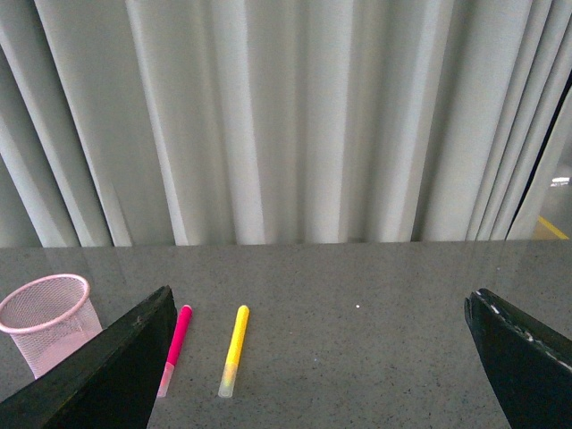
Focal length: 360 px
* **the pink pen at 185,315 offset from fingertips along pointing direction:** 11.2 inches
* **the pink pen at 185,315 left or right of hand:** left
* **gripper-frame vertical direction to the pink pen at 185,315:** down
